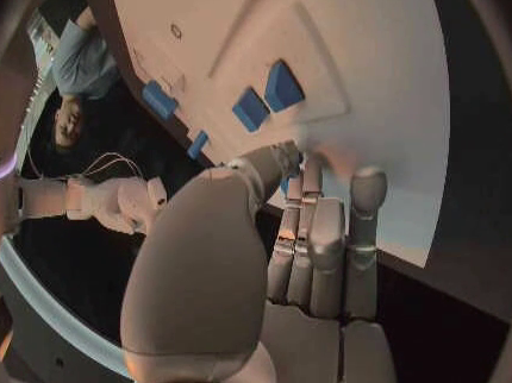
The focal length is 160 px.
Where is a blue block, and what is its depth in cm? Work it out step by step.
Position in the image: (283, 90)
Edges: (270, 72), (290, 105)
Span in the image = √((290 − 270)² + (105 − 72)²) = 39 px
Physical span ≈ 1.8 cm
Distance from the camera = focal length × physical span / span in the image = 160 × 1.8 / 39 = 7.4 cm
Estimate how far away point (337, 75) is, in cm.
6.2
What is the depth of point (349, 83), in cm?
6.1
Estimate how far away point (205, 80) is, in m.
0.13
